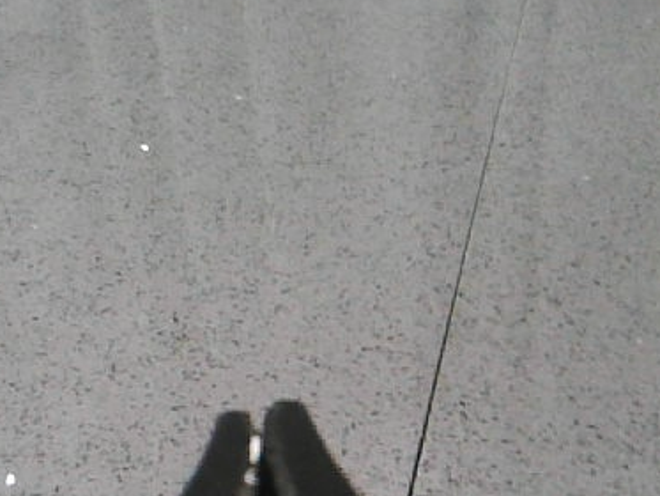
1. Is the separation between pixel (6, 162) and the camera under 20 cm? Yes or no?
No
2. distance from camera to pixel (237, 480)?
9.1 cm
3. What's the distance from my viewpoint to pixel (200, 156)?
48.8 cm
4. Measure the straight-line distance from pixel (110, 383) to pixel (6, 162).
18.5 cm
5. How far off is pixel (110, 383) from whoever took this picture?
36.5 cm
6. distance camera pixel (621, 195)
45.9 cm
